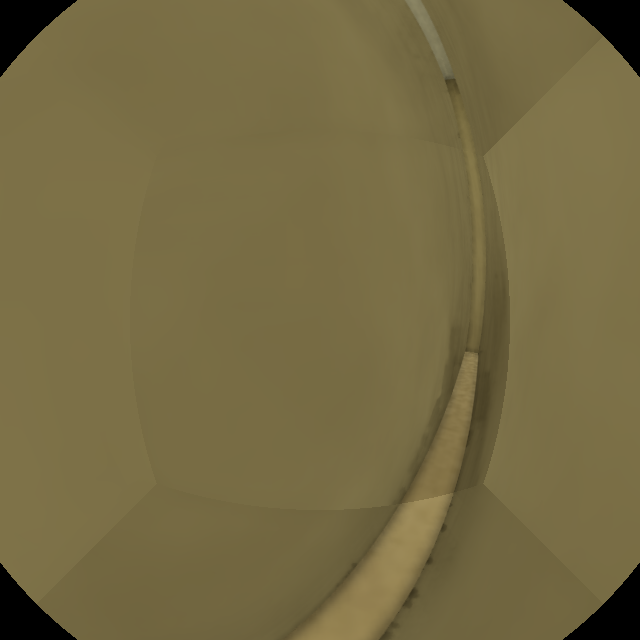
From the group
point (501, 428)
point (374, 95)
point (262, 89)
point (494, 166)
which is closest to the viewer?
point (262, 89)

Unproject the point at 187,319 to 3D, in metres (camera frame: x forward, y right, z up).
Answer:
(0.074, -0.045, 0.000)

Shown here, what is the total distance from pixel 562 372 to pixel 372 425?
0.178 m

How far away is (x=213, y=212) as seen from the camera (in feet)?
0.249

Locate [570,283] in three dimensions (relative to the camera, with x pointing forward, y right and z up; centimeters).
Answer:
(9.5, 16.3, 2.4)

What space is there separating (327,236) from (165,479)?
0.142 m

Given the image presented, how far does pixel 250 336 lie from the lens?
0.319ft

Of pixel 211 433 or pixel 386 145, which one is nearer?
pixel 211 433

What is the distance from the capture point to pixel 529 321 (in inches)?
8.21

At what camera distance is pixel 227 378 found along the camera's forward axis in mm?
90

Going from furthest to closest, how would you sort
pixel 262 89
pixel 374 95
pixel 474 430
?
pixel 474 430
pixel 374 95
pixel 262 89

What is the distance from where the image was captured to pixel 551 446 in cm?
8.3

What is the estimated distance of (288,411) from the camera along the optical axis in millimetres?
121

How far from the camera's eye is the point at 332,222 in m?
0.133

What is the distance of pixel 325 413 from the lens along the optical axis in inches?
5.90

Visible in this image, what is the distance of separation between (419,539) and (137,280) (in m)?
0.754

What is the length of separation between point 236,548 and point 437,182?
60.2 cm

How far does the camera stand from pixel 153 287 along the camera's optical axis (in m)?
0.063

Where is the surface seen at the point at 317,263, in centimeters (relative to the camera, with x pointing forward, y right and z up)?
(12.7, -0.1, 3.0)

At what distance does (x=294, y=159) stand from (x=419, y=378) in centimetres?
36.7

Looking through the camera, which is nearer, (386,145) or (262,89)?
(262,89)

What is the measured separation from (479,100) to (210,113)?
2.661ft

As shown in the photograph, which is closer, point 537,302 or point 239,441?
point 239,441
